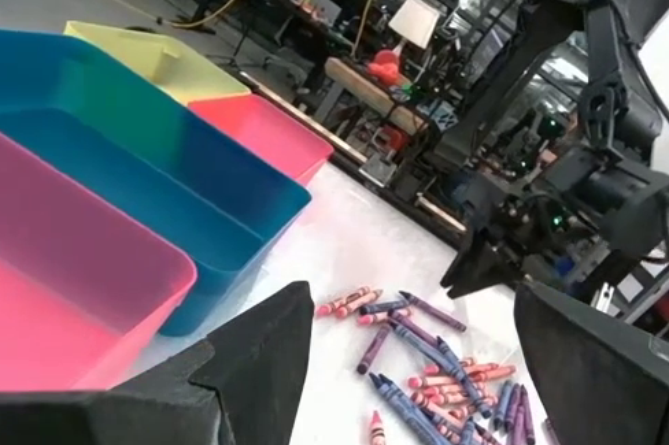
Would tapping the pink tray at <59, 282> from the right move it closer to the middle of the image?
no
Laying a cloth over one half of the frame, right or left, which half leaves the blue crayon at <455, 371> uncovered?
left
